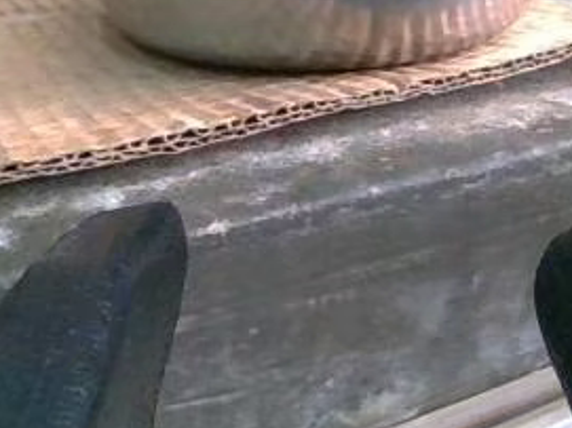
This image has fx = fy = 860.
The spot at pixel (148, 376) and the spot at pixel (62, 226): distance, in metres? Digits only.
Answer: 0.099
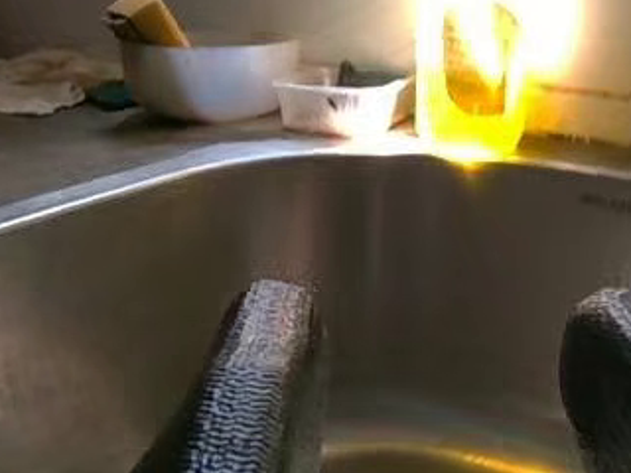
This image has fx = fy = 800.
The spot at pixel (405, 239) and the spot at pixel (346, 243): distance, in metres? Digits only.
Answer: 0.037
